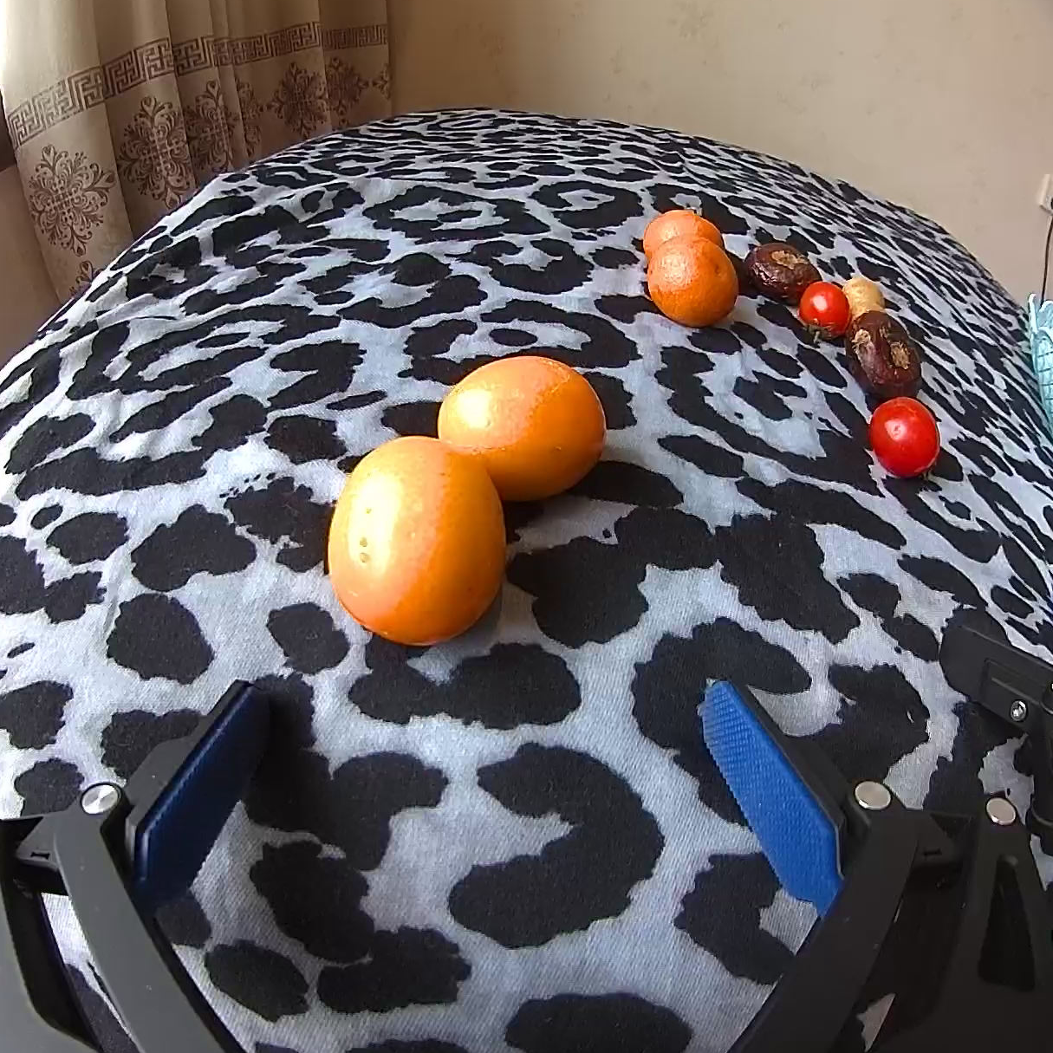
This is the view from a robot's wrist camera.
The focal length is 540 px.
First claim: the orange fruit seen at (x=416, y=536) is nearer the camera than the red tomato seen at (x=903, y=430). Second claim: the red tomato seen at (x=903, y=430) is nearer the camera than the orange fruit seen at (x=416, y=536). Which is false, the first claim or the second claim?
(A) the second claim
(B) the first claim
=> A
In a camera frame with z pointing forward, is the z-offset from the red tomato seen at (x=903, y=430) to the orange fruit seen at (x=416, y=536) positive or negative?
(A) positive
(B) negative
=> B
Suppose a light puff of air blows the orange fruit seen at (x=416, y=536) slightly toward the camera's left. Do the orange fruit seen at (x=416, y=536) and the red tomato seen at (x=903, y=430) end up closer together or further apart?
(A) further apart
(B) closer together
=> A
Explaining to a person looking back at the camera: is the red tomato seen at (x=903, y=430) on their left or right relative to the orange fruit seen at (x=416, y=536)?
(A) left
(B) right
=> A
